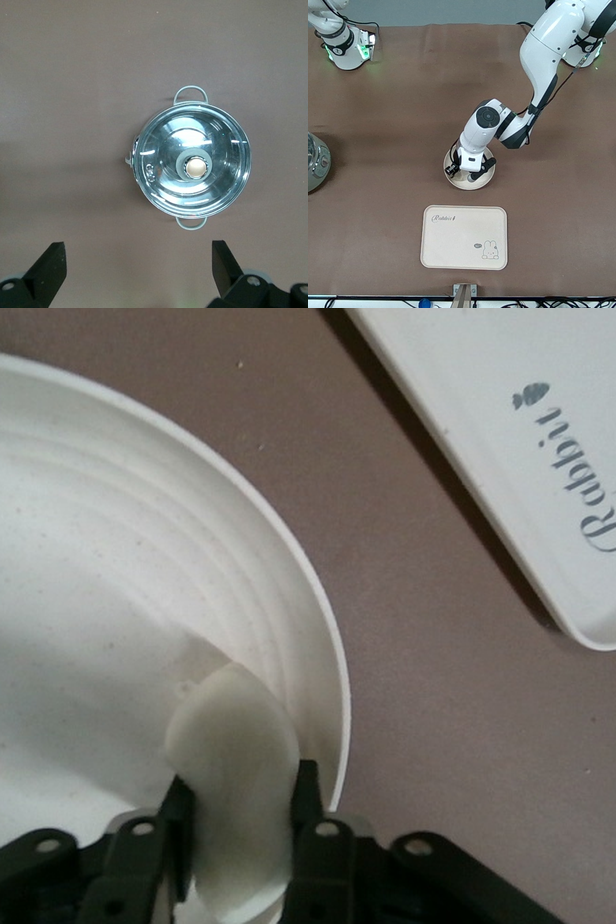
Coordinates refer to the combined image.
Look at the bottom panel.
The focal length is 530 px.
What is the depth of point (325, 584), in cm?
17.9
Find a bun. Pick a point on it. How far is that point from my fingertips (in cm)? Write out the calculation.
Where the fingertips would meet: pixel (247, 810), depth ≈ 16.4 cm
Bun: pixel (233, 795), depth ≈ 13.7 cm
Ahead = object depth − fingertip depth = 13.7 − 16.4 = -2.7 cm
Right of the fingertips ≈ -0.2 cm
Down from the fingertips ≈ -1.4 cm
Total distance = √(ahead² + right² + down²) = √((-2.7)² + (-0.2)² + (-1.4)²) = 3.0 cm
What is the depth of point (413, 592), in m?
0.192
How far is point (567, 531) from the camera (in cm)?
20.9
